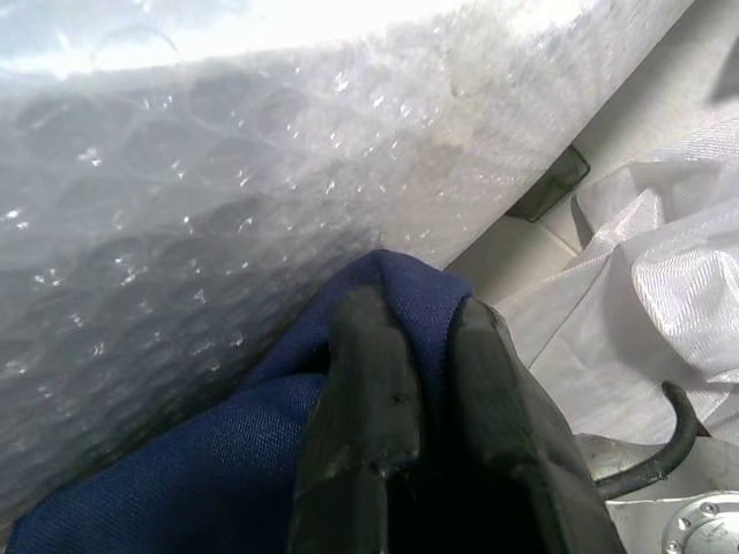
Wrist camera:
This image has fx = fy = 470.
viewer distance to the navy blue garment at (x=218, y=462): 9.0 cm
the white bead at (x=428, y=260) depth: can't see any white bead
